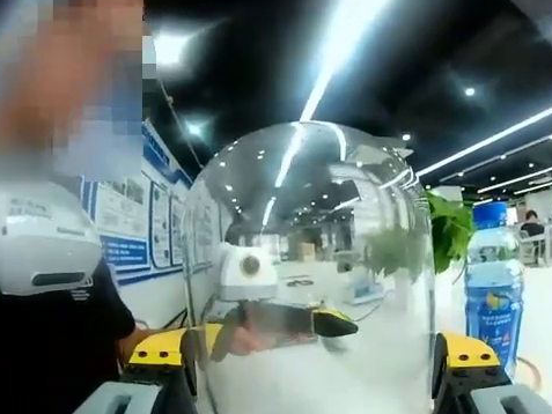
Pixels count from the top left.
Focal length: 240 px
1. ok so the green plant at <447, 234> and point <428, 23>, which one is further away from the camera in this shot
Between the green plant at <447, 234> and point <428, 23>, the greater distance from the camera belongs to point <428, 23>.
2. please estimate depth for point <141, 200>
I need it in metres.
The estimated depth of point <141, 200> from the camera is 2.51 m.
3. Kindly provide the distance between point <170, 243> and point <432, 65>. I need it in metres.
Going straight from point <170, 243> to point <432, 65> covers 4.16 m.
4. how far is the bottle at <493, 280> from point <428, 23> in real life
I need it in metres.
Between point <428, 23> and the bottle at <493, 280>, the distance is 2.51 m.
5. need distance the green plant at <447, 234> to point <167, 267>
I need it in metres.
The straight-line distance between the green plant at <447, 234> and point <167, 267> is 3.37 m.
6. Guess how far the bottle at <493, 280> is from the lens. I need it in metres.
The distance between the camera and the bottle at <493, 280> comes out to 0.15 m.
